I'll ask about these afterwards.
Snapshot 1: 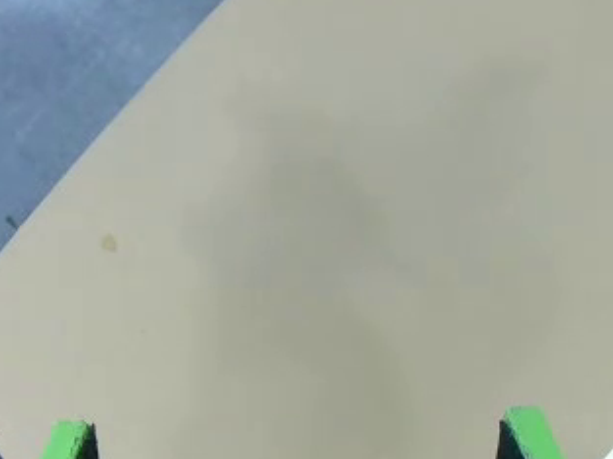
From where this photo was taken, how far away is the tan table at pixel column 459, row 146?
The tan table at pixel column 459, row 146 has a depth from the camera of 659 millimetres.
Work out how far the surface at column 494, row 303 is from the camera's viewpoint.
The surface at column 494, row 303 has a depth from the camera of 620 millimetres.
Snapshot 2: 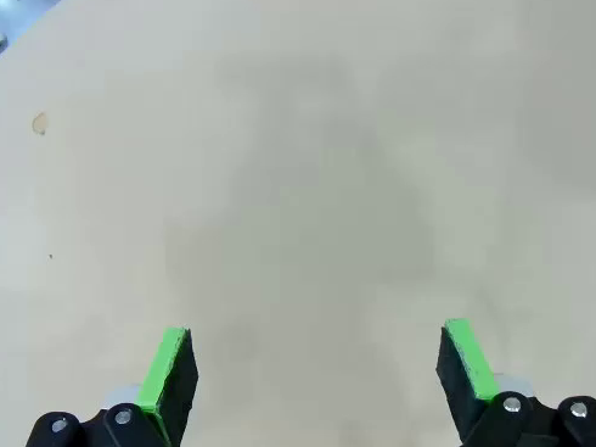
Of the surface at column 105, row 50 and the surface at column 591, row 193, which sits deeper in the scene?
Seen from the camera, of the surface at column 105, row 50 and the surface at column 591, row 193 the further one is the surface at column 105, row 50.
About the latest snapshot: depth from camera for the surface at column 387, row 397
The camera sees the surface at column 387, row 397 at a depth of 240 millimetres.
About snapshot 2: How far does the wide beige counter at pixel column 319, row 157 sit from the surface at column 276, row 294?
The real-world distance between the surface at column 276, row 294 and the wide beige counter at pixel column 319, row 157 is approximately 84 millimetres.
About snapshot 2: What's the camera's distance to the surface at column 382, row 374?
The range from the camera to the surface at column 382, row 374 is 242 millimetres.
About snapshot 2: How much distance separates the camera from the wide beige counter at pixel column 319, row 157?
Along the camera's viewing axis, the wide beige counter at pixel column 319, row 157 is 259 millimetres out.
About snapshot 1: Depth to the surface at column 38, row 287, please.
Looking through the camera, the surface at column 38, row 287 is about 742 millimetres away.
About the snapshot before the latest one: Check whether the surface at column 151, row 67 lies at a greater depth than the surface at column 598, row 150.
Yes
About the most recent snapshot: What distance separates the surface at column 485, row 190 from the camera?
The camera's distance to the surface at column 485, row 190 comes out to 242 millimetres.
